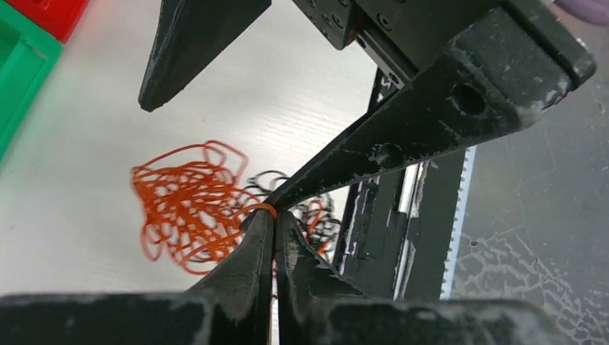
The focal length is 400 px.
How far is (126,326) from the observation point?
31 millimetres

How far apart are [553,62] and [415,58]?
4.9cm

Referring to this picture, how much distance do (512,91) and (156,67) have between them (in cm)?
12.3

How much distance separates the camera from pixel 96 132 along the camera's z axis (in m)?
0.319

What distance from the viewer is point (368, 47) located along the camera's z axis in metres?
0.161

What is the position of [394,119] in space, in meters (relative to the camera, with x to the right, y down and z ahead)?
(0.022, -0.013, 0.101)

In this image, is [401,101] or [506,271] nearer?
[401,101]

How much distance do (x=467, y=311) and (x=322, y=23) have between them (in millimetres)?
148

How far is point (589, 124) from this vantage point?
1.673 ft

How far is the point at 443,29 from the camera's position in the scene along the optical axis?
0.097 meters

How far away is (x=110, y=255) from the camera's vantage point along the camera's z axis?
0.318 meters

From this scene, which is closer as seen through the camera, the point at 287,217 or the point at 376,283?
the point at 287,217

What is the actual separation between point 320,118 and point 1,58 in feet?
0.884

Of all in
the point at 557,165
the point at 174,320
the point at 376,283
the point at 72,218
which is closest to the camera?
the point at 174,320

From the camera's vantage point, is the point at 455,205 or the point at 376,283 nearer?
the point at 376,283

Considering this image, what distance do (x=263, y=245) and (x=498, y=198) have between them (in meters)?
0.415

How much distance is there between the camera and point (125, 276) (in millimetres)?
322

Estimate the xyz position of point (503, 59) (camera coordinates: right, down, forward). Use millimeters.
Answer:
(36, -20, 74)

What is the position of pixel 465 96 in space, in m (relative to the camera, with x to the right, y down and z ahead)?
(0.032, -0.015, 0.082)

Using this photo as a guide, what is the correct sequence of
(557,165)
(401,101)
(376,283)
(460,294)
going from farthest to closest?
(557,165)
(460,294)
(376,283)
(401,101)

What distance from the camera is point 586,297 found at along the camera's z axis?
49.1 cm

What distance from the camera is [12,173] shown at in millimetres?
296

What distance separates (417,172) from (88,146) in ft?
1.019
